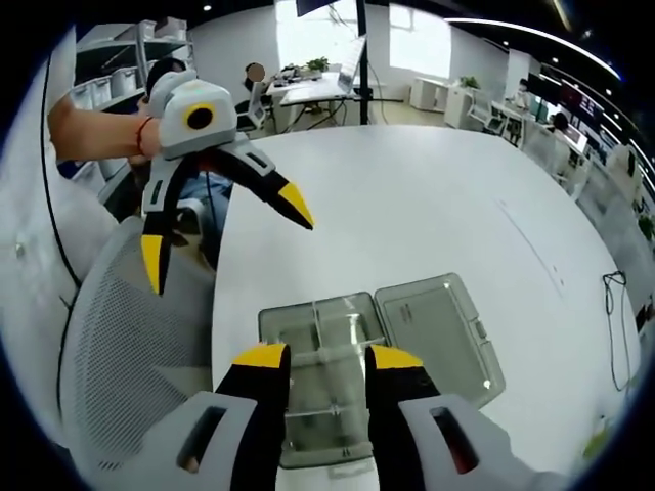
Give me the depth of the point at x=195, y=171. Use centimetres. 19
At what distance from the camera does the point at x=412, y=213 appear (centimetres)? 35
How far does the camera sit from the point at x=471, y=127 (centimetres)? 258
Tell me the distance from the viewpoint to the point at x=252, y=346. Use centimetres. 22
Let me know the depth of the point at x=429, y=101. Use centimetres. 328
Need depth of the point at x=328, y=261 from the camera. Use centimetres. 30
Range to the point at x=316, y=315 (centimetres)? 23
